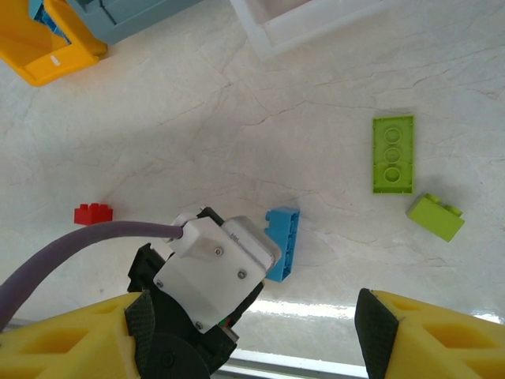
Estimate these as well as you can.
If a pointer moved straight across the picture from right to left, would it pass the long blue lego seen at (282, 219) before the red lego seen at (95, 213)?
(1) yes (2) no
(1)
To stop the red lego seen at (95, 213) from being pushed sideways into the long blue lego seen at (282, 219), which side of the red lego seen at (95, 213) should a stopper go on, left or right, as the camera sees it?
(1) left (2) right
(2)
Compared with the left side of the image, does the right side show more or less of the orange-yellow container seen at (43, 65)?
(1) more (2) less
(2)
